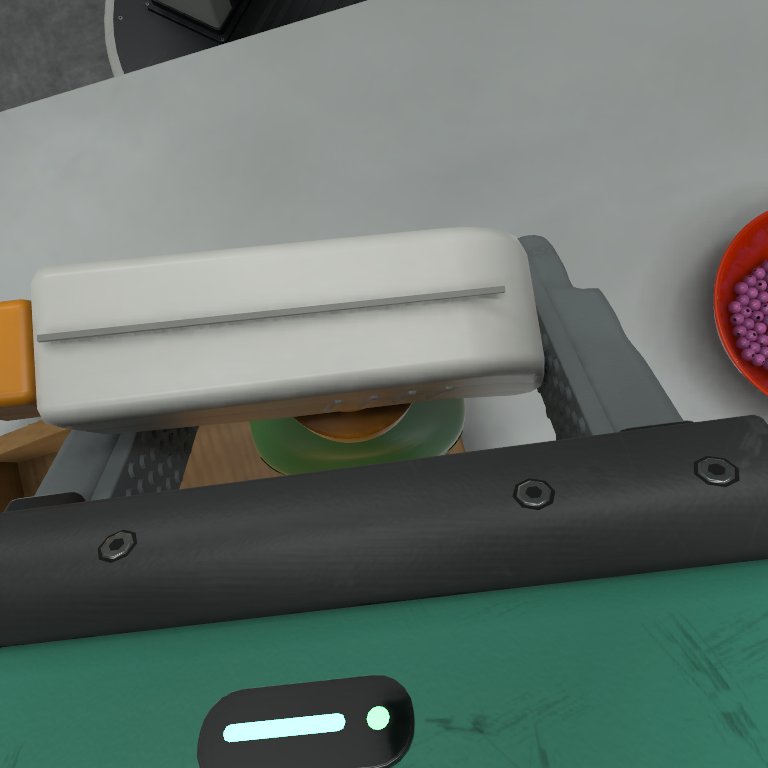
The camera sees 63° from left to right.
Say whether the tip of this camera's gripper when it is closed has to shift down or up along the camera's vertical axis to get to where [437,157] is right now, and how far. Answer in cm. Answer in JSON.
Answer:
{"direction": "up", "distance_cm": 13.3}

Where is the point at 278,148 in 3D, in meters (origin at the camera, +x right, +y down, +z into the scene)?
(-0.073, -0.163, 0.430)

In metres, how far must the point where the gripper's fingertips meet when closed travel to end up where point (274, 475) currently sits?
0.249

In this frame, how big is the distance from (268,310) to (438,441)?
0.134 meters

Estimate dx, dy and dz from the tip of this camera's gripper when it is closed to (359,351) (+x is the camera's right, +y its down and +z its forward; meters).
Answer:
(0.004, 0.018, -0.073)

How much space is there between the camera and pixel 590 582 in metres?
0.063

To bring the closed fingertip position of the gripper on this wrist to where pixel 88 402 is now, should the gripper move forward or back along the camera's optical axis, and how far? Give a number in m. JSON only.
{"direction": "back", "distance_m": 0.077}

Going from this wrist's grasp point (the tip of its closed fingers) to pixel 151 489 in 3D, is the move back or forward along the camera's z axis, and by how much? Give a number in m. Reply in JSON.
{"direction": "back", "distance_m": 0.046}

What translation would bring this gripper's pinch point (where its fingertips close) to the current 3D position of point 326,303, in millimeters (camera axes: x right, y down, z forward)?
(-1, 11, -72)

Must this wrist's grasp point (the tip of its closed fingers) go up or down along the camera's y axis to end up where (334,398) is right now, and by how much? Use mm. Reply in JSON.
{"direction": "down", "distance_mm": 25}

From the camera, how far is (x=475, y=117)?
43.2 centimetres

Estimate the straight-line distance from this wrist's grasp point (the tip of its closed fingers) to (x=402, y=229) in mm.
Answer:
272

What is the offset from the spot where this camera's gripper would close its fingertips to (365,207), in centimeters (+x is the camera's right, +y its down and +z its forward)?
(-0.6, -9.7, 26.1)

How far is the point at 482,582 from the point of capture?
0.213 feet

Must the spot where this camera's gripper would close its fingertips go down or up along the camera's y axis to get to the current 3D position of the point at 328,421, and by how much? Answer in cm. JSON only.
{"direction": "down", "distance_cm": 3.1}

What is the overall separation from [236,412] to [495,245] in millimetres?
48

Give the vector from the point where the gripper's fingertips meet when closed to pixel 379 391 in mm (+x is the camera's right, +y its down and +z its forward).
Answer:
(6, 24, -68)

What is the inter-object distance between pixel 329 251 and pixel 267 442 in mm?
131

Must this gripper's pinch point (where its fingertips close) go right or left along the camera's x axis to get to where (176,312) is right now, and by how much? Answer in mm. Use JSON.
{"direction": "left", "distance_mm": 23}

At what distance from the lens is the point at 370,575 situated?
0.067 meters
